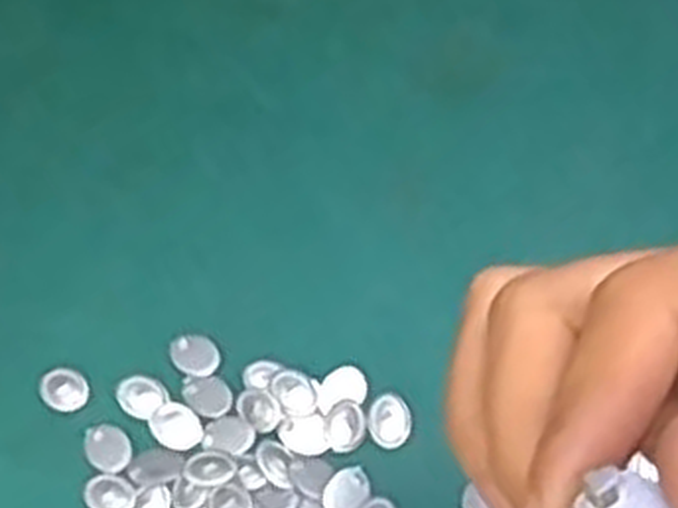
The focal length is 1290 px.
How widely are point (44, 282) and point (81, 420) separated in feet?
0.187

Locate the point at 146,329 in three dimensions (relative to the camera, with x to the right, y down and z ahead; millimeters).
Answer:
(-69, 28, 475)

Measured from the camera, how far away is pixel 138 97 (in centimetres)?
52.7

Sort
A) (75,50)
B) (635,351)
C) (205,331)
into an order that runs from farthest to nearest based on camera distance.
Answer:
(75,50)
(205,331)
(635,351)

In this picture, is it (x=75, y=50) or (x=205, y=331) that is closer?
(x=205, y=331)

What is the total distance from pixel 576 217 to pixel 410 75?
0.094 metres

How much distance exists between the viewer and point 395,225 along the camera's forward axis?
0.491 metres

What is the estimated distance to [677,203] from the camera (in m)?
0.485

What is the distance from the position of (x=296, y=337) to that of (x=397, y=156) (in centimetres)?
8.7

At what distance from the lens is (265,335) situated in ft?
1.538

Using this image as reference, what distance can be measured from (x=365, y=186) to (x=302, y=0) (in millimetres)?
97

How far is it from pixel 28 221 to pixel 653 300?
36.3 centimetres

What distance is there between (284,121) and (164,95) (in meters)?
0.050

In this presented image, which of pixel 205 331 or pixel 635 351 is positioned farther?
pixel 205 331

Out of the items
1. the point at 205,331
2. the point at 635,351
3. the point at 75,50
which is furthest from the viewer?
the point at 75,50

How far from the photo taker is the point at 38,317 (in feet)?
1.579

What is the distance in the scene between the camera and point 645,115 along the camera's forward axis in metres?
0.502

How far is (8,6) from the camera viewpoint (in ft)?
1.807

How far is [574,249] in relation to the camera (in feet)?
1.578

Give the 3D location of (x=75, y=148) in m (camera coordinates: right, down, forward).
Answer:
(-0.101, -0.040, 0.514)

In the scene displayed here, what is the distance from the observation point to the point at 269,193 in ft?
1.649

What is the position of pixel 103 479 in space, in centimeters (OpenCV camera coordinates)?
(-8.0, 7.7, 44.8)
